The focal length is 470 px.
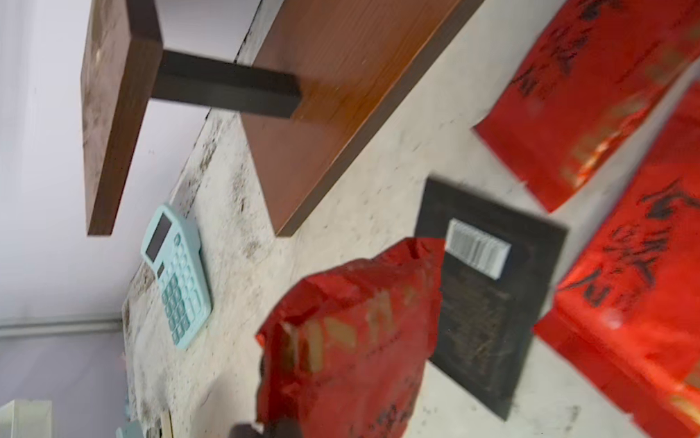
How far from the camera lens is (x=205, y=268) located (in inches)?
21.17

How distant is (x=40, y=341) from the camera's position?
0.840 m

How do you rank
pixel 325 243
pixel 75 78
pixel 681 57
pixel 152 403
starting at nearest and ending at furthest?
pixel 681 57, pixel 325 243, pixel 75 78, pixel 152 403

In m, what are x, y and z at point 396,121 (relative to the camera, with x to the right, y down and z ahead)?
(0.026, -0.058, 0.300)

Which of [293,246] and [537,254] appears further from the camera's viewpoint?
[293,246]

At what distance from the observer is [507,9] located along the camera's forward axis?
0.796ft

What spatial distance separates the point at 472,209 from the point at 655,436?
10.7 centimetres

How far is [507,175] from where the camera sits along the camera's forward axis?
24.3 centimetres

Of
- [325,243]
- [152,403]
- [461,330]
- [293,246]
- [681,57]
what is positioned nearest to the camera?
[681,57]

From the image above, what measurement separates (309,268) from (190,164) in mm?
296

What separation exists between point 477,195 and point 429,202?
3.0cm

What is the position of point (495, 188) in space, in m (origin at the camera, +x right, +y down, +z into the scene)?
(0.068, -0.015, 0.248)

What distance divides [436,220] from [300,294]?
0.182 meters

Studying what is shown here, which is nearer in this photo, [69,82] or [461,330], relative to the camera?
[461,330]

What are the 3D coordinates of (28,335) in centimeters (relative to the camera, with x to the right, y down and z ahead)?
(-62.9, 21.5, 82.6)

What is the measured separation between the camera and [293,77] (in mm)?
356

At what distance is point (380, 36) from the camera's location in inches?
11.32

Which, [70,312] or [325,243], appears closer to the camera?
[325,243]

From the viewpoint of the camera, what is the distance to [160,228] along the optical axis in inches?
22.19

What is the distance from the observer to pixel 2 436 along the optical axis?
2.305 ft

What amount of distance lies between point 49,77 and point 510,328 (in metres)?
0.444

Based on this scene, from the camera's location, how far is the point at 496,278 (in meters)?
0.242

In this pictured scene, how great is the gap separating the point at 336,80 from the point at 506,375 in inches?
7.58
